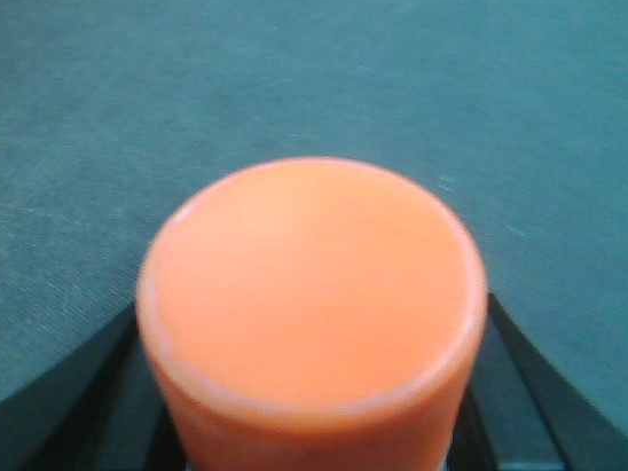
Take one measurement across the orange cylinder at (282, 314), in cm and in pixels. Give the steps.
Real size ≈ 4.5 cm
Edge pixels: (136, 314), (486, 314)
Size in pixels = 486 − 136 = 350 px
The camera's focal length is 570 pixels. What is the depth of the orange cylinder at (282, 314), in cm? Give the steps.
Distance from the camera = focal length × real size ÷ size in pixels = 570 × 4.5 ÷ 350 = 7.3 cm
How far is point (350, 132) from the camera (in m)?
0.267
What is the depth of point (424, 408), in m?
0.066
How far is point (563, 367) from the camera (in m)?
0.203
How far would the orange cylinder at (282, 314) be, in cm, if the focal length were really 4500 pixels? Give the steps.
Distance from the camera = focal length × real size ÷ size in pixels = 4500 × 4.5 ÷ 350 = 57.9 cm
